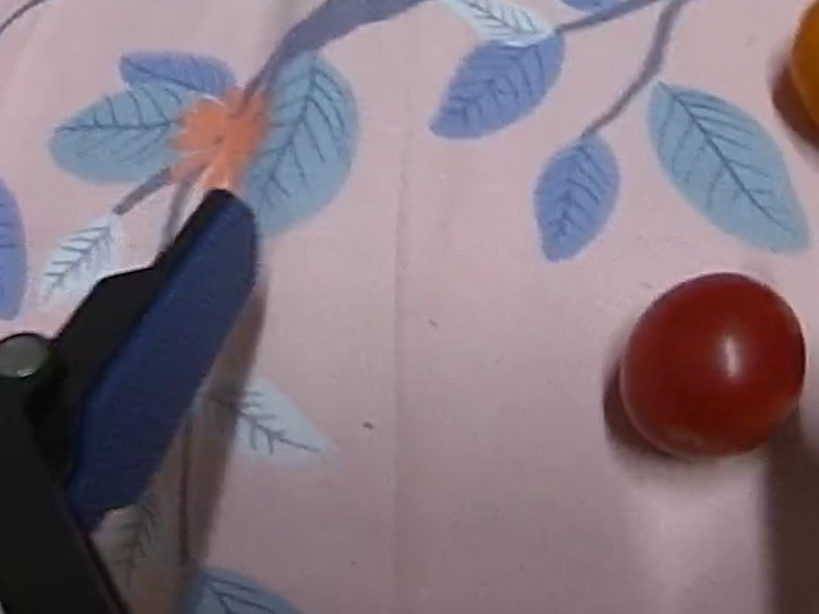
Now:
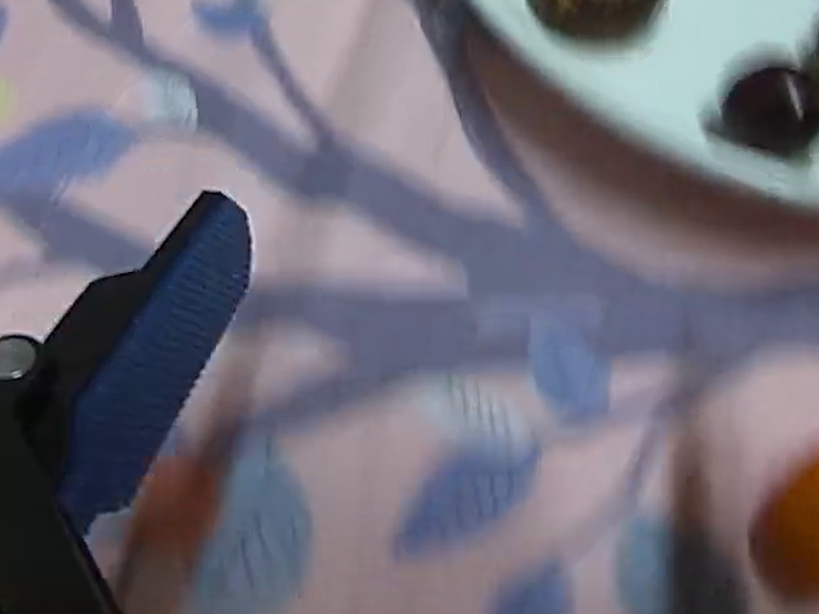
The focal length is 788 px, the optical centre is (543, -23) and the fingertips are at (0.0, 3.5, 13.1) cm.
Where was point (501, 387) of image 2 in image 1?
out of view
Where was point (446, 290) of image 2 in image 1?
out of view
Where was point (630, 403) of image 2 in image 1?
out of view
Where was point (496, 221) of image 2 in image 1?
out of view
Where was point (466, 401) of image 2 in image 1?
[490, 8]
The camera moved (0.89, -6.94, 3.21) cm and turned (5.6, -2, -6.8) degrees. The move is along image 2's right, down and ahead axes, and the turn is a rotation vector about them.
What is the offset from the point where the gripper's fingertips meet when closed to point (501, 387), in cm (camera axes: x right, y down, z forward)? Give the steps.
Same point in image 1: out of view, so can't triangulate
Depth ≈ 15.7 cm
Right of the camera ≈ -0.9 cm
Down from the camera ≈ 9.1 cm
From the fingertips = (right, down, depth) − fingertips = (-0.9, 9.1, 15.7) − (0.0, 3.5, 13.1) = (-0.9, 5.6, 2.6) cm
Would the fingertips close on that exact spot? no
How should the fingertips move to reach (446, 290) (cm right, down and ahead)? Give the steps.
Same point in image 1: out of view, so can't triangulate
Depth ≈ 17.3 cm
Right of the camera ≈ -2.3 cm
Down from the camera ≈ 7.3 cm
From the fingertips = (right, down, depth) − fingertips = (-2.3, 7.3, 17.3) − (0.0, 3.5, 13.1) = (-2.3, 3.8, 4.2) cm
Would the fingertips close on that exact spot? no
